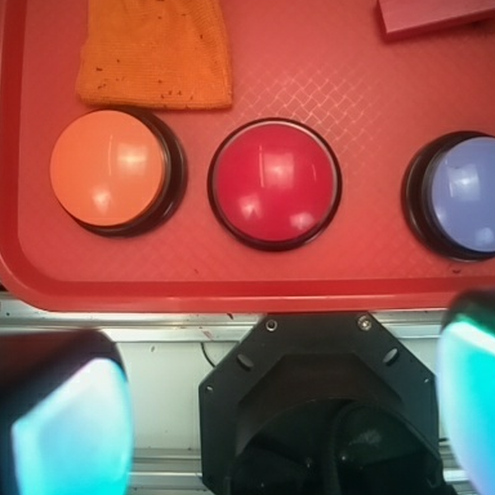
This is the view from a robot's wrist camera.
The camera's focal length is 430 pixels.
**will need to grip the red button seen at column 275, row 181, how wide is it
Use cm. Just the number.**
8.2

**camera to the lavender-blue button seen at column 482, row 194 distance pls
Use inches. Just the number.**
10.2

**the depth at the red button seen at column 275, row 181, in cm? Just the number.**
26.0

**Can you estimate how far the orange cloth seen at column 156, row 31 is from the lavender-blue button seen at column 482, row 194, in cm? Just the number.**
24.3

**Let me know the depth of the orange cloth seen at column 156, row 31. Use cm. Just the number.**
29.3

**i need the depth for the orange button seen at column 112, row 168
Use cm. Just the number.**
26.1

